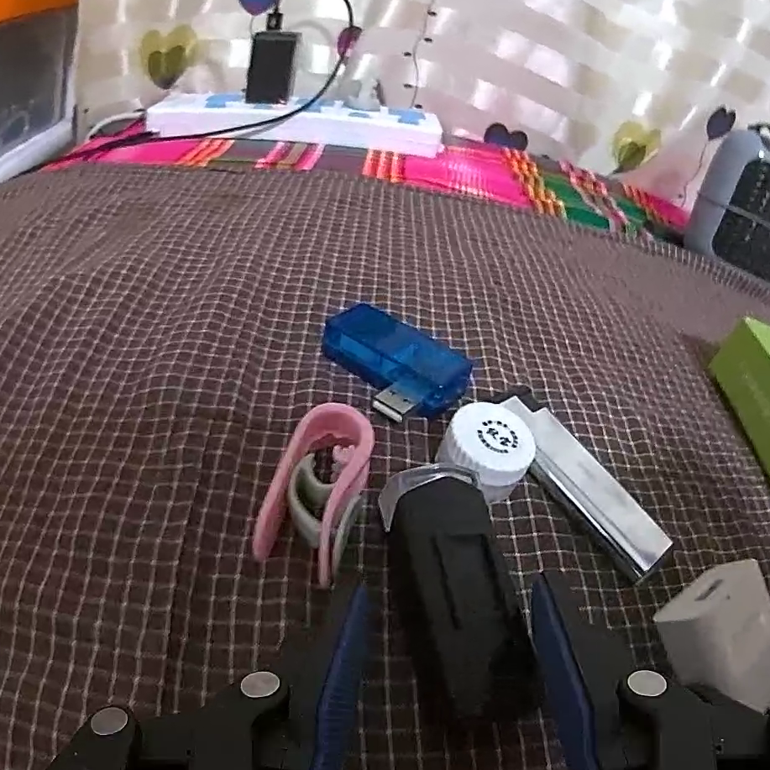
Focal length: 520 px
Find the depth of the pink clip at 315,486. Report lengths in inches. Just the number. 5.1
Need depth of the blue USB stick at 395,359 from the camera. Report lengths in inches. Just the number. 6.7
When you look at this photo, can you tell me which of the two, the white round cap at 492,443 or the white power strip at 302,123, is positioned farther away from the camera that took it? white power strip
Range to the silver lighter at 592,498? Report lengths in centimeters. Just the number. 15.6
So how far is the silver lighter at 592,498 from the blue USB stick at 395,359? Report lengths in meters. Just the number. 0.078
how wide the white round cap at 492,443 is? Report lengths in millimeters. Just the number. 27
